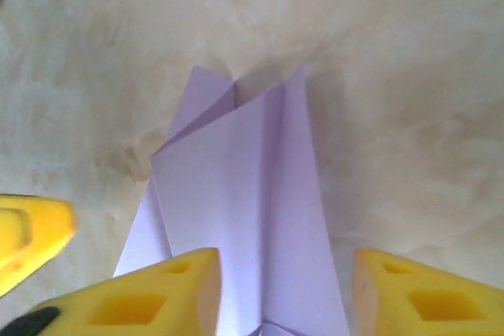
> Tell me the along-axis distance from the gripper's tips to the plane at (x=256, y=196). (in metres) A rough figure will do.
0.06
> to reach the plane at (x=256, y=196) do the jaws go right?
no
